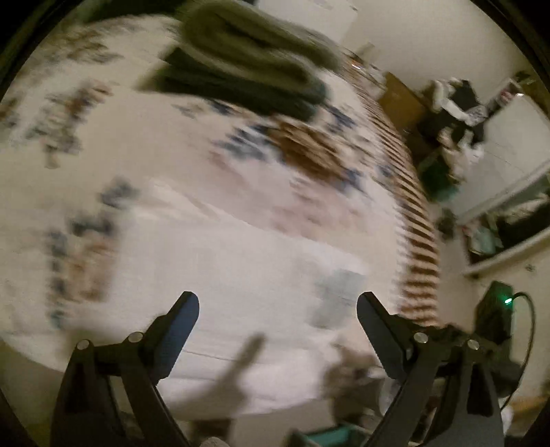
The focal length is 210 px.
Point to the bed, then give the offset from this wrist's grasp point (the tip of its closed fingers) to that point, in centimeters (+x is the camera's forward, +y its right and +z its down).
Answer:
[144,138], offset (14.0, -21.1, -19.0)

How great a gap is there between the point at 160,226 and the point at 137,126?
198 millimetres

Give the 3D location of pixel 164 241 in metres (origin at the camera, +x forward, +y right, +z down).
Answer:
(0.236, -0.136, 0.010)

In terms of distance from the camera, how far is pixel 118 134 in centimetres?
25.2

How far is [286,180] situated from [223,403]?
34.1cm

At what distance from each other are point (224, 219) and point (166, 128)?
0.197 m

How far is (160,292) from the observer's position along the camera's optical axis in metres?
0.213

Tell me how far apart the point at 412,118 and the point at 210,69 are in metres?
1.941

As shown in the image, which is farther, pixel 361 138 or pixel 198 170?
pixel 361 138

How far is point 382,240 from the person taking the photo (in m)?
0.393

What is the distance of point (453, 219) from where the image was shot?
1747mm

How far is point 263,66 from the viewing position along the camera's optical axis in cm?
29.6

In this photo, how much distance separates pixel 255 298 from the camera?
10.11 inches

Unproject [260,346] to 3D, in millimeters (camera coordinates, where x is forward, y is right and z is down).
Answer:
(236, -18, 140)

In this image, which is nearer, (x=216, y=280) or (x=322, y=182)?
(x=216, y=280)

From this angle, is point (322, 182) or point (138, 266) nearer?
point (138, 266)

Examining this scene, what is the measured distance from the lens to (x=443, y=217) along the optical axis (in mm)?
1788

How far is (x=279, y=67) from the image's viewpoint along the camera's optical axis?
0.296m

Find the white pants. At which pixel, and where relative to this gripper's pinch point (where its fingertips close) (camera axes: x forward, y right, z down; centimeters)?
[241, 275], offset (12.9, -4.2, 1.8)
